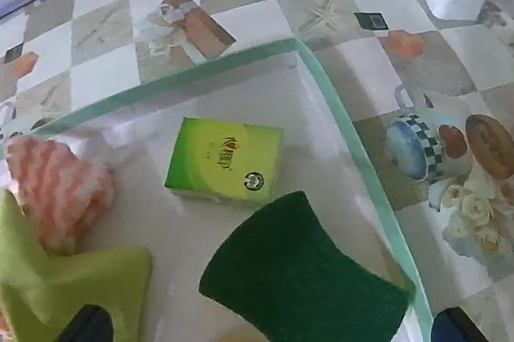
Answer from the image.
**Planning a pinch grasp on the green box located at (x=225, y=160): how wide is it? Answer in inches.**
2.4 in, roughly.

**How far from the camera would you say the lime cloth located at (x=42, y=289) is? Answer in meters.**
0.162 m.

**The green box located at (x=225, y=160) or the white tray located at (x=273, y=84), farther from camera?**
The white tray is the more distant one.

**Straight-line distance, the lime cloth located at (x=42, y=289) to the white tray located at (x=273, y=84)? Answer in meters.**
My estimate is 0.194 m.

